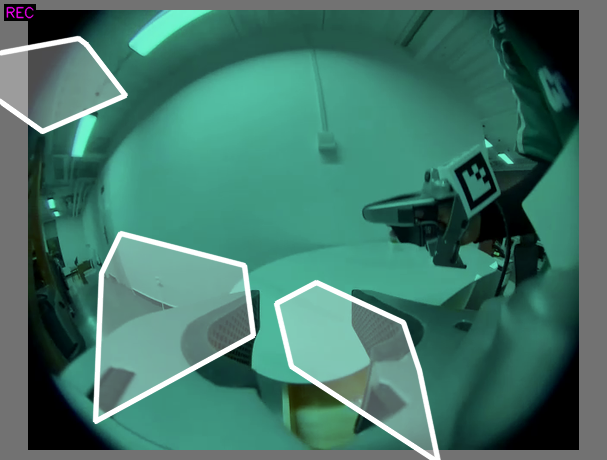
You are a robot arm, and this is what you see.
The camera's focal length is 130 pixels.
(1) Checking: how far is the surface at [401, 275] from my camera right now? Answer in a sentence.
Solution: It's about 38.4 centimetres away.
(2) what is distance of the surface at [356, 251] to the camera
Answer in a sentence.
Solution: The depth is 63.6 centimetres.
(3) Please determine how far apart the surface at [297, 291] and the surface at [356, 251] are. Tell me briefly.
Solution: Just about 38.7 centimetres.
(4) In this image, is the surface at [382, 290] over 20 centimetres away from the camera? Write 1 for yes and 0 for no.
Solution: 1
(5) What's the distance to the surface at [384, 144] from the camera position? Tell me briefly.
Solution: 62.6 centimetres from the camera.
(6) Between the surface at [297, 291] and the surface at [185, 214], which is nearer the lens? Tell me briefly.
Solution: The surface at [297, 291], I think.
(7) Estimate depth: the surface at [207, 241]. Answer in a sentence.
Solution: The surface at [207, 241] sits about 77.3 centimetres away.
